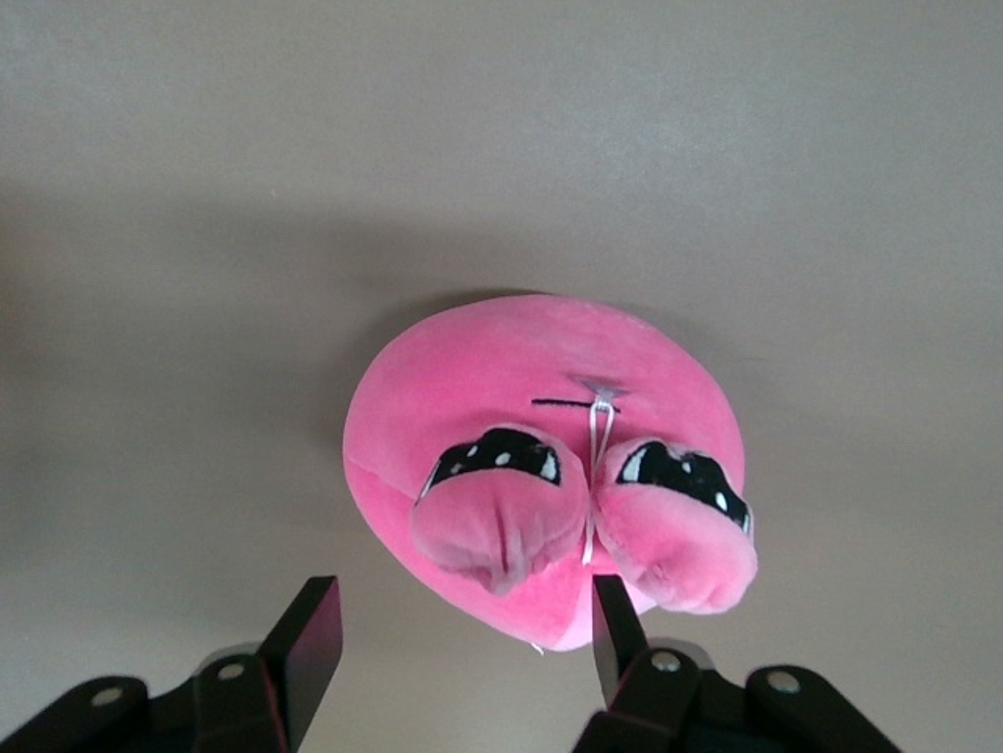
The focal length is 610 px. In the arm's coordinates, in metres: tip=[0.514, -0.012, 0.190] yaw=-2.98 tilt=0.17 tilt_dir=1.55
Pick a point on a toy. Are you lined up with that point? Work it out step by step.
Toy: pixel (538, 446)
Where the gripper would land: (470, 564)
Gap right in the picture ~ 0.021 m
Gap up in the picture ~ 0.027 m
Picture right, in the arm's axes = (cos(yaw), sin(yaw)) = (cos(-2.98), sin(-2.98)) = (-0.987, -0.161)
Picture up, in the arm's axes = (-sin(yaw), cos(yaw)) = (0.161, -0.987)
Move = gap right * picture right + gap up * picture up = 0.021 * (-0.987, -0.161) + 0.027 * (0.161, -0.987) = (-0.016, -0.030) m
Goal = tip + move = (0.514, -0.012) + (-0.016, -0.030) = (0.498, -0.042) m
Distance to move = sqrt((-0.016)**2 + (-0.030)**2) = 0.034 m
Lined up (within 0.02 m)? 0.034 >= 0.02, so no
